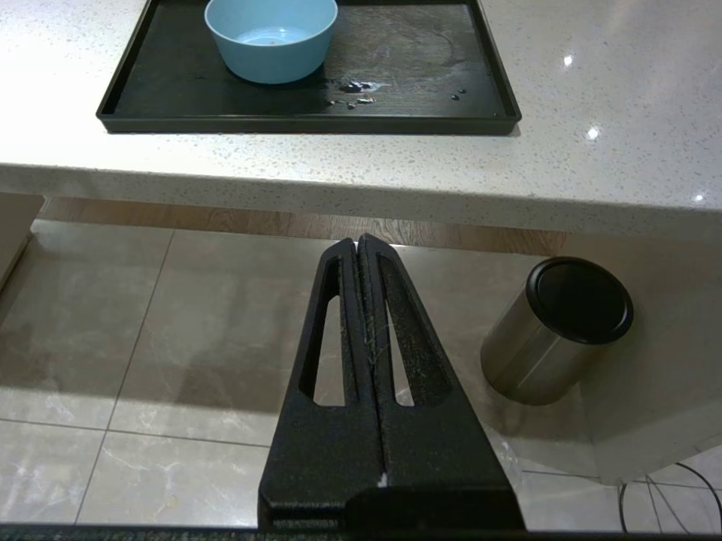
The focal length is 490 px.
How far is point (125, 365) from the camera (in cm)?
120.8
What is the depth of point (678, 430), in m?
0.824
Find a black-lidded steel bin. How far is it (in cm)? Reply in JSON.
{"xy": [554, 331], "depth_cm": 92.6}
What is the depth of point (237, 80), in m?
0.470
